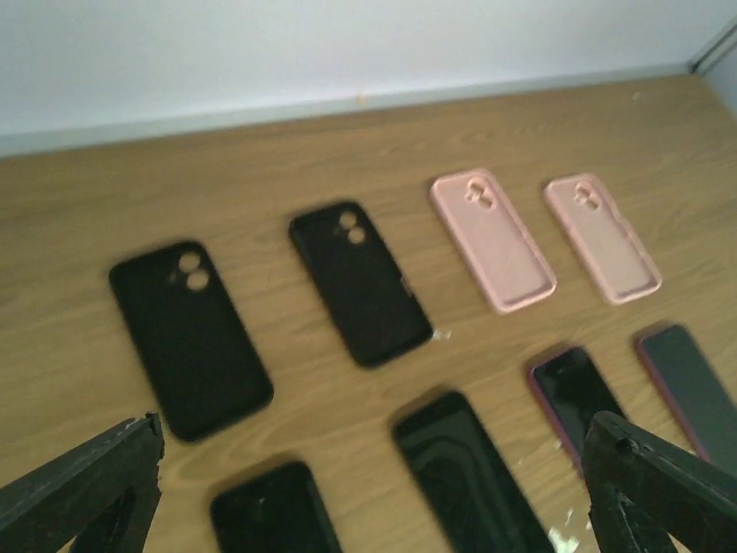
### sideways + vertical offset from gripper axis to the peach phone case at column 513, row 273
right: 14.3 cm, then down: 11.2 cm

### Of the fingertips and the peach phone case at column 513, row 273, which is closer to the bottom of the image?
the fingertips

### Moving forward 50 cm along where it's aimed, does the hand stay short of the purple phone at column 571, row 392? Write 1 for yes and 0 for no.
0

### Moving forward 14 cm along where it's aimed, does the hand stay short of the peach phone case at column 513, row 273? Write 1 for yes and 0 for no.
1

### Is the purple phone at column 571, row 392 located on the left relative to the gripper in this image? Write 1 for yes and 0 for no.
0

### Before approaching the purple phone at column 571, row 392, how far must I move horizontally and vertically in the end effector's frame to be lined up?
right: 18.0 cm, then down: 18.8 cm

